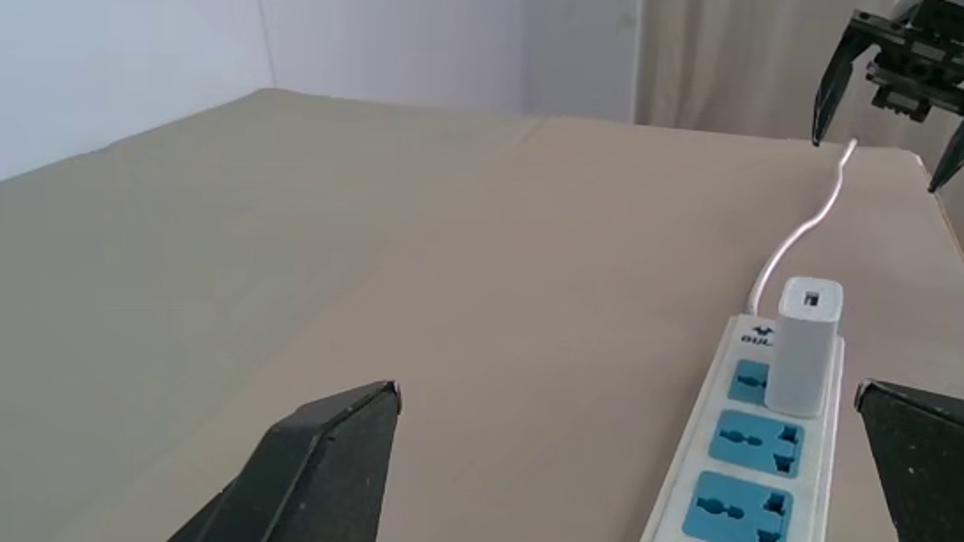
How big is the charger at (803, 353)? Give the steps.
Physical size ~ 5.7 cm
Opposite edges: (793, 416), (815, 280)
Apparent size = sqrt((815 - 793)**2 + (416 - 280)**2) = 138 px
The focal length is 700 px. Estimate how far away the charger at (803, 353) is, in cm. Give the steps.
Depth = focal length * physical size / apparent size = 700 * 5.7 / 138 = 28.9 cm
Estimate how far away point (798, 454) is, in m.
0.268
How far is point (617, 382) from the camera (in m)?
0.367
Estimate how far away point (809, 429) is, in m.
0.281
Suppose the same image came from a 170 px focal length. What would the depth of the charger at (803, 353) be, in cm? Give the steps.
Depth = focal length * physical size / apparent size = 170 * 5.7 / 138 = 7.0 cm
